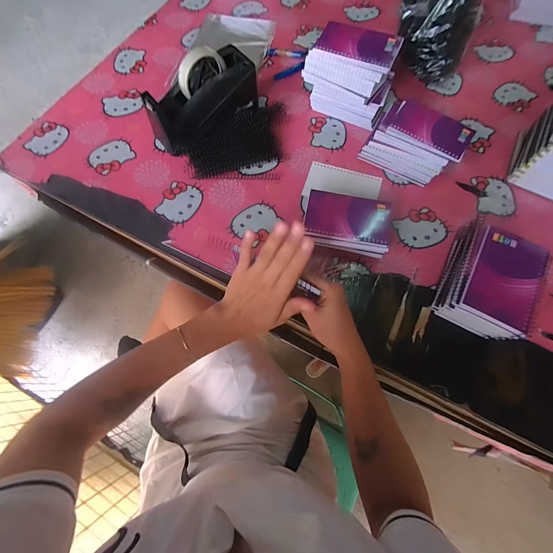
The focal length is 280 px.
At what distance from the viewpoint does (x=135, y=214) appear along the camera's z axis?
49.2cm

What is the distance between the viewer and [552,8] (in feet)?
2.13

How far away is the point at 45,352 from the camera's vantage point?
1306mm

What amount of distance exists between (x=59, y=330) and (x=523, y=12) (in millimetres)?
1964

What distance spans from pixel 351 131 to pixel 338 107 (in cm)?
5.2

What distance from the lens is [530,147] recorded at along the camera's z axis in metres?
0.48

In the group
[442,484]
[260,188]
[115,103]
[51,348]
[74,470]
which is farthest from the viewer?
[51,348]

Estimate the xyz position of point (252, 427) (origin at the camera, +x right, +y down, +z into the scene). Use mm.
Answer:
(-41, 255, 474)

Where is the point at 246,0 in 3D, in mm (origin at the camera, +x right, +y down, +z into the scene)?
(-79, -722, 735)

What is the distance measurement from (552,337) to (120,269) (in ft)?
5.09

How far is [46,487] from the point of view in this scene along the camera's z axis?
23.1 centimetres

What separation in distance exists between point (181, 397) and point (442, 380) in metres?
0.44

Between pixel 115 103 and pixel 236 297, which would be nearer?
pixel 236 297

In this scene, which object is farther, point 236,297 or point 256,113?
point 256,113

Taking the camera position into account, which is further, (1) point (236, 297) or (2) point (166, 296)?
(2) point (166, 296)

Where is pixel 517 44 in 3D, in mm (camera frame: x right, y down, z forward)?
(564, -543, 657)

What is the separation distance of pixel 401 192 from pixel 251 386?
0.43 metres

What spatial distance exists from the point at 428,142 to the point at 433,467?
4.168ft

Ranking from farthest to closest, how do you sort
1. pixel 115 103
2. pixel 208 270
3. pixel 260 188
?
1. pixel 115 103
2. pixel 260 188
3. pixel 208 270

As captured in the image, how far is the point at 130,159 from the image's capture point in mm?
538

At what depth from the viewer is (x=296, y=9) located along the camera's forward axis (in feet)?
2.34

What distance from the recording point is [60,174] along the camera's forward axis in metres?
0.53

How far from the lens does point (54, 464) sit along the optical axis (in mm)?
282
